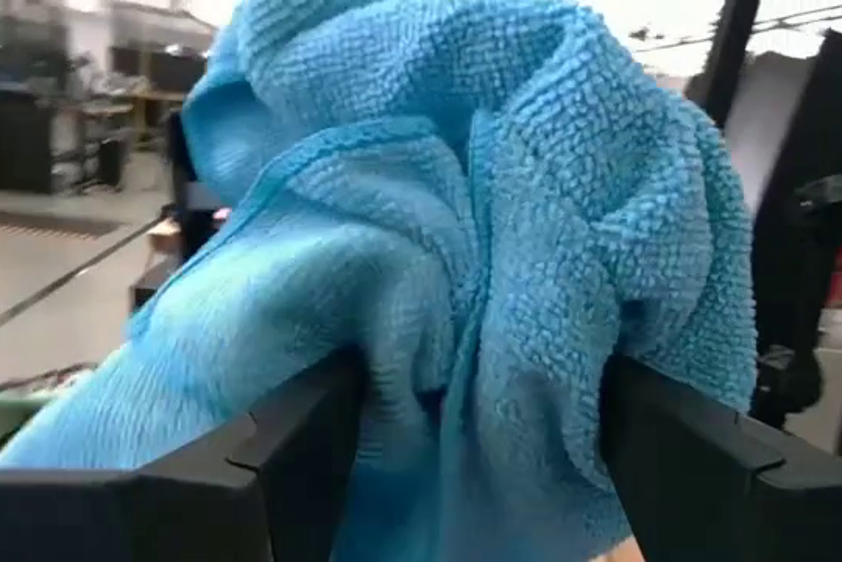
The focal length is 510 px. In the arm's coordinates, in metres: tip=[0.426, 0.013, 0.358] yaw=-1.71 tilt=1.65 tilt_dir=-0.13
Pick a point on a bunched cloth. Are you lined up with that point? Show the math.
Bunched cloth: pixel (477, 281)
Going straight down, the gripper lands at: (481, 373)
Error right in the image: about -0.005 m
Error up in the image: about -0.011 m (measured in the arm's xy plane; from this camera angle, the point appears above the landing spot)
Image right, in the arm's axes = (cos(yaw), sin(yaw)) = (cos(-1.71), sin(-1.71)) = (-0.139, -0.990)
Image up, in the arm's axes = (-sin(yaw), cos(yaw)) = (0.990, -0.139)
Move = error right * image right + error up * image up = -0.005 * (-0.139, -0.990) + (-0.011) * (0.990, -0.139) = (-0.010, 0.006) m
Target = tip + move = (0.426, 0.013) + (-0.010, 0.006) = (0.416, 0.019) m
Length of the move = sqrt((-0.010)^2 + 0.006^2) = 0.012 m
Lined up (within 0.02 m)? 0.012 < 0.02, so yes
